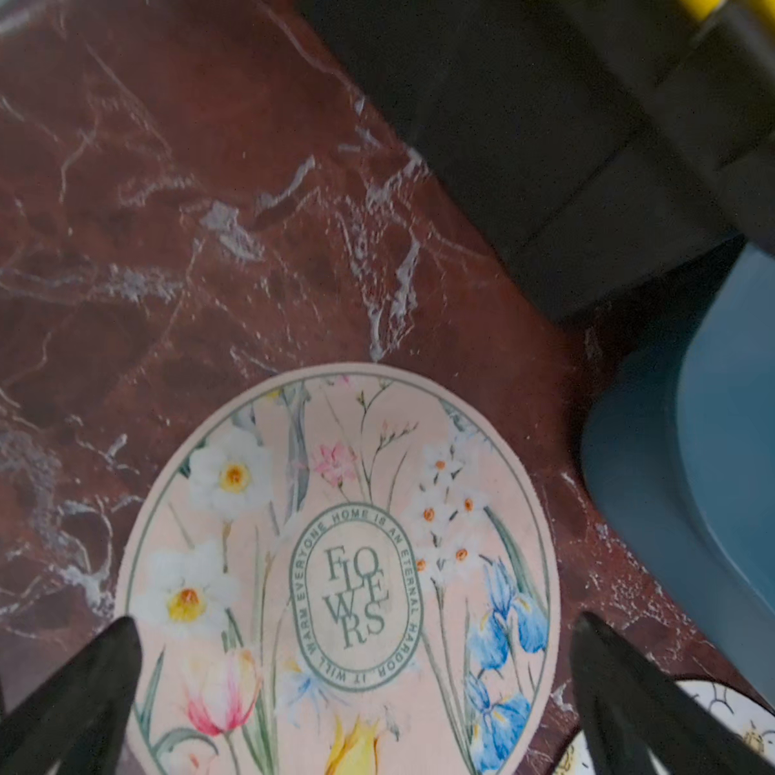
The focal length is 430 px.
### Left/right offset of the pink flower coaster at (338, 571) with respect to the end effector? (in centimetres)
With respect to the gripper tips, the lateral displacement of the pink flower coaster at (338, 571) is 0.6 centimeters left.

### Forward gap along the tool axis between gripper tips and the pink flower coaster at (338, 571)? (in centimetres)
Only counting the approach direction, the pink flower coaster at (338, 571) is forward of the fingertip plane by 6.4 centimeters.

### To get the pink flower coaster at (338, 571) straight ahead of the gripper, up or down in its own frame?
For pointing at the pink flower coaster at (338, 571), the required vertical shift in the tool frame is down.

